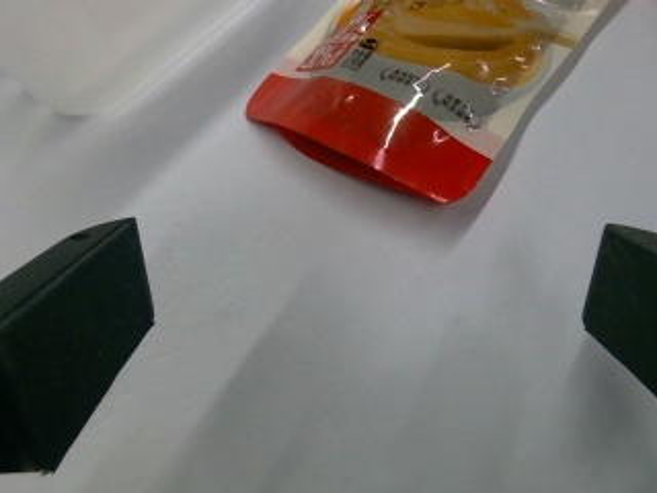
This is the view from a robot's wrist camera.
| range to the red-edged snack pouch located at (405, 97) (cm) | 13.5 |
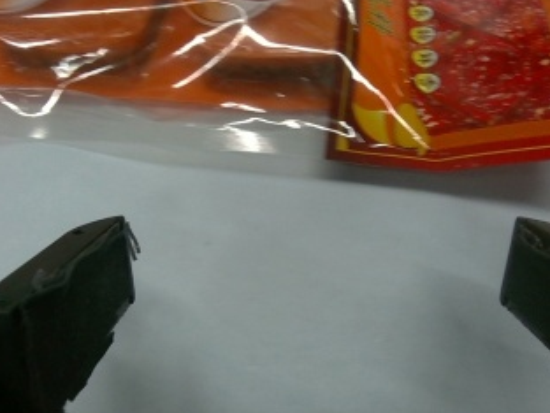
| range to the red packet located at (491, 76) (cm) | 12.1 |
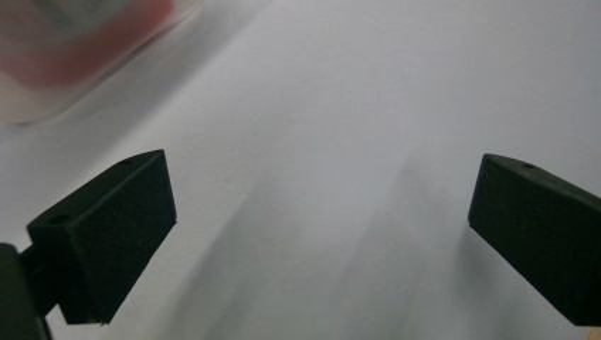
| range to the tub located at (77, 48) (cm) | 14.0 |
